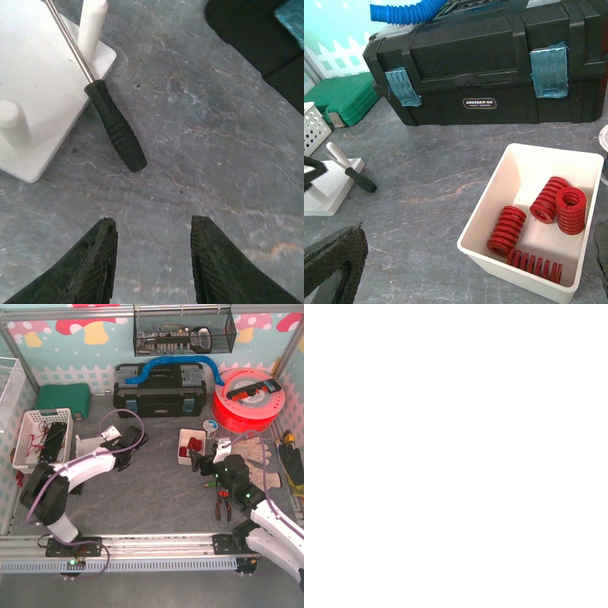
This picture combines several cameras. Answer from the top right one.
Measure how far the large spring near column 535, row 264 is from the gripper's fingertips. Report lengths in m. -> 0.192 meters
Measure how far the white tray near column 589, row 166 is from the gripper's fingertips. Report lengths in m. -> 0.218 meters
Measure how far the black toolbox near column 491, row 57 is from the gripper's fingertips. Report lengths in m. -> 0.304 meters
